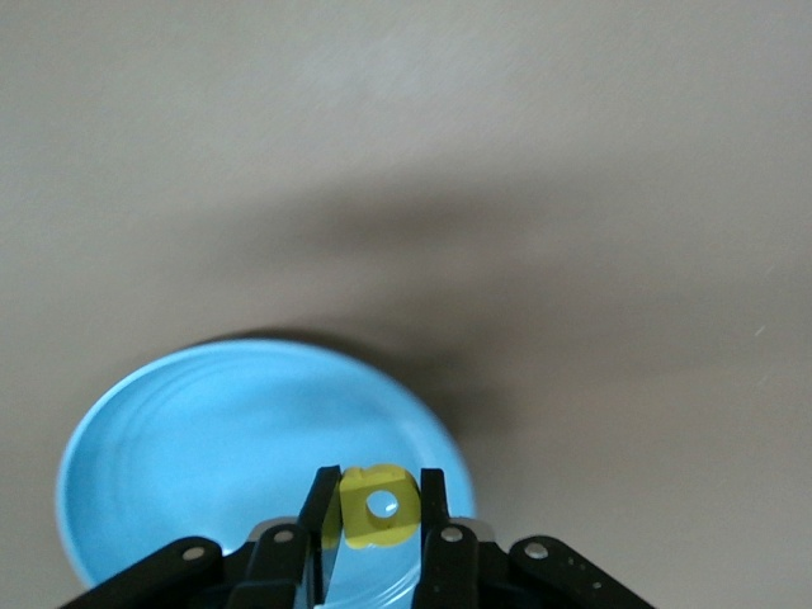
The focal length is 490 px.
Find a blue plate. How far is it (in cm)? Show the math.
Position in the image: (207, 444)
Edge pixels: (59, 480), (428, 413)
Span in pixels = sqrt((428 - 59)^2 + (480 - 413)^2) = 375 px
True span ≈ 17.5 cm
Distance = focal length * true span / span in pixels = 490 * 17.5 / 375 = 22.9 cm
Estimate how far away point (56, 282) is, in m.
0.223
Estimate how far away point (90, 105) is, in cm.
20.2
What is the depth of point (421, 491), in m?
0.142
